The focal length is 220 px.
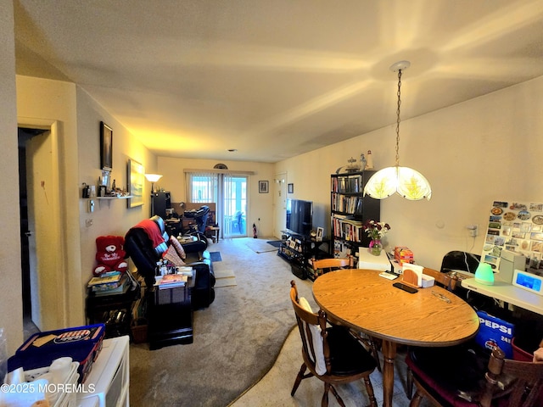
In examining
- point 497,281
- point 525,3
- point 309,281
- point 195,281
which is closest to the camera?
point 525,3

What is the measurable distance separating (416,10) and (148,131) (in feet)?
11.7

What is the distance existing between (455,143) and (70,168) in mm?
3689

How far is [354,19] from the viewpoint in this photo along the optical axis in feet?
3.88

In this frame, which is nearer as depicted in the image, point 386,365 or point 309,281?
point 386,365

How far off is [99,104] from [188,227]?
3.53 m

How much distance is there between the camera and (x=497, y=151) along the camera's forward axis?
1944 mm

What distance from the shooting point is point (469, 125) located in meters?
2.13

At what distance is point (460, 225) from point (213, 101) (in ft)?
9.22

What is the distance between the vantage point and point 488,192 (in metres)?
2.01

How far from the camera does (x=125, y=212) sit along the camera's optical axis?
325 centimetres

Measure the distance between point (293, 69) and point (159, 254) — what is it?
8.30 feet

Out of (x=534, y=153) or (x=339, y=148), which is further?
(x=339, y=148)

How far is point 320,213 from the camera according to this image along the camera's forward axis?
14.6 feet

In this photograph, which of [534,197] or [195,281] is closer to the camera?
[534,197]

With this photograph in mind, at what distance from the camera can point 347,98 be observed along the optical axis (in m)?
2.16

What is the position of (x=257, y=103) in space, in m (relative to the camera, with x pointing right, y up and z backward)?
(-0.15, 1.05, -2.27)

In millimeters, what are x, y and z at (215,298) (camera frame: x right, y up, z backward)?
(-755, -1286, -2957)

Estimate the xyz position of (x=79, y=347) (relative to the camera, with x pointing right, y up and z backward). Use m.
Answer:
(-0.91, -0.68, -1.03)

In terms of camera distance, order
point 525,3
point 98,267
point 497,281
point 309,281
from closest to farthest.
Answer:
point 525,3, point 497,281, point 98,267, point 309,281

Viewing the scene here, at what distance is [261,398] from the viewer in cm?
154

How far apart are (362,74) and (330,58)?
0.36 m

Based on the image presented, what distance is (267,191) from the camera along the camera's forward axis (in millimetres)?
6977
